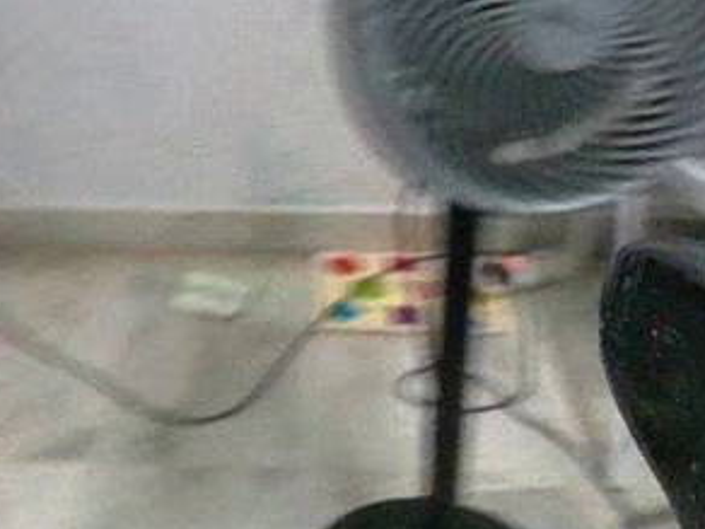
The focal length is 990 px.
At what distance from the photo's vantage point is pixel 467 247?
2.478 ft

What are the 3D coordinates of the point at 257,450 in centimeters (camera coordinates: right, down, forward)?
(-11.6, 22.2, 118.5)

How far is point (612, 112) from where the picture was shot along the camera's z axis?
646 millimetres

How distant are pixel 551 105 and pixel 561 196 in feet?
0.200

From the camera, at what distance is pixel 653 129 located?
0.652 meters

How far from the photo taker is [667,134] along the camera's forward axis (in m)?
0.653

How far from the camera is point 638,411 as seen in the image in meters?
0.103

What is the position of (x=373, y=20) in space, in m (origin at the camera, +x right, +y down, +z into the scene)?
(0.012, -0.146, 0.587)

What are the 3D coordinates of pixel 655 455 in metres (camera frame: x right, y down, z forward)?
(0.029, 0.018, 0.101)

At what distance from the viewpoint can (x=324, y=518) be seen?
1.111 m

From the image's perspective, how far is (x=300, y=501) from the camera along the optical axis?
112.8 centimetres

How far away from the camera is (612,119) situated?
648mm

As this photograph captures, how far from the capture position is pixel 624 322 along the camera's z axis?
0.346 feet
